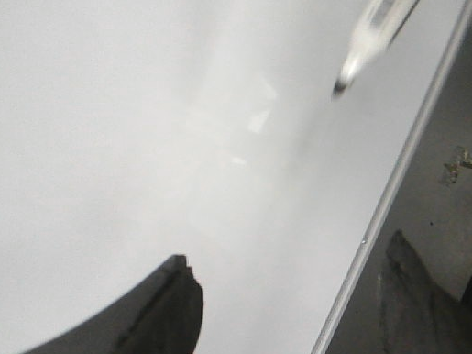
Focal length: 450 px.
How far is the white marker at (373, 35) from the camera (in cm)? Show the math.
True size ≈ 1.3 cm
Edge pixels: (356, 25), (387, 44)
Apparent size = √((387 − 356)² + (44 − 25)²) = 36 px
Distance = focal length × true size ÷ apparent size = 450 × 1.3 ÷ 36 = 16.2 cm
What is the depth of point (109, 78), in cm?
23.8
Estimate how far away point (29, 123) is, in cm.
22.0
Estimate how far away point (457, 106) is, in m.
1.099
